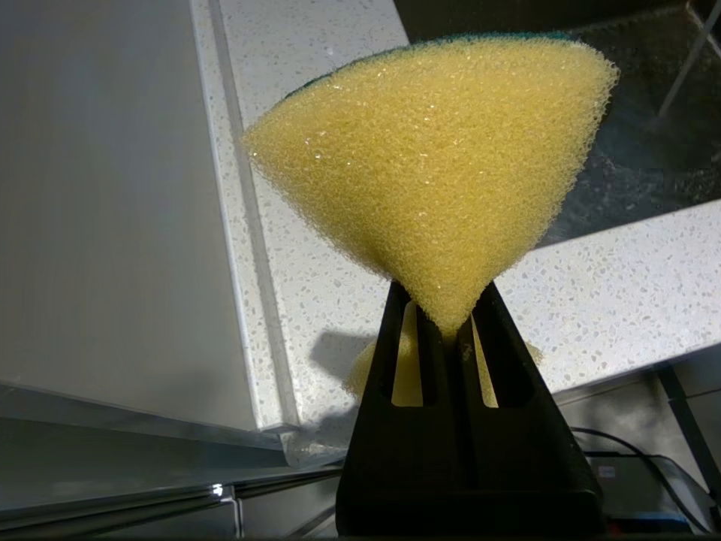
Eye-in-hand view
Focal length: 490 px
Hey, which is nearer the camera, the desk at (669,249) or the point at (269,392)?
The point at (269,392)

